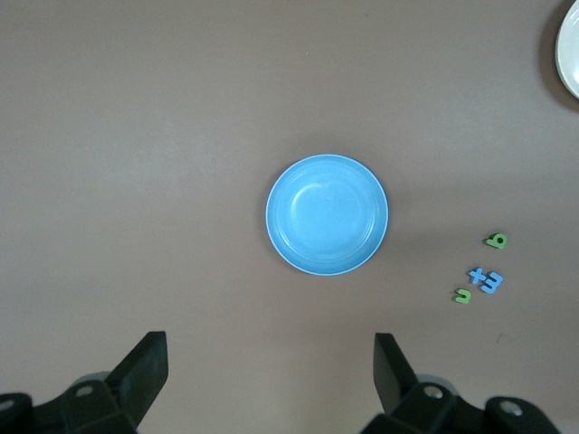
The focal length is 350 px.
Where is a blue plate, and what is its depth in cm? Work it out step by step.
Pixel: (327, 210)
Edges: (266, 215), (387, 215)
Size in pixels = 387 - 266 = 121 px
True size ≈ 19.8 cm
Distance = focal length * true size / size in pixels = 350 * 19.8 / 121 = 57.3 cm
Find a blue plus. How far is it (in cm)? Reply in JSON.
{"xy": [477, 276], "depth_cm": 60.7}
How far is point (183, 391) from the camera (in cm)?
64.1
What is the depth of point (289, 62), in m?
0.566
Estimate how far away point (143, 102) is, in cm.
57.4
